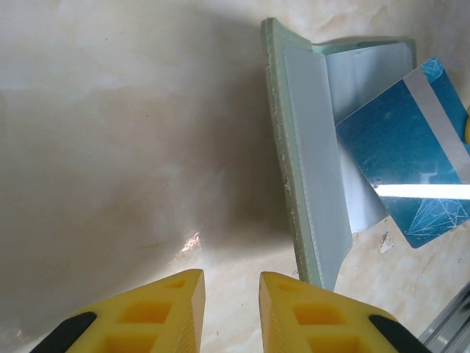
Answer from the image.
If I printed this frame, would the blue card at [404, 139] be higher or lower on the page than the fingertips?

Higher.

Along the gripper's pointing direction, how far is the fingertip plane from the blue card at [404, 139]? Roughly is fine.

Roughly 7 cm.

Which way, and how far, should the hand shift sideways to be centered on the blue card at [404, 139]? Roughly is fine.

Right 8 cm.

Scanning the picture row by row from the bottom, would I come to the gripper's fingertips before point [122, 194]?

Yes.

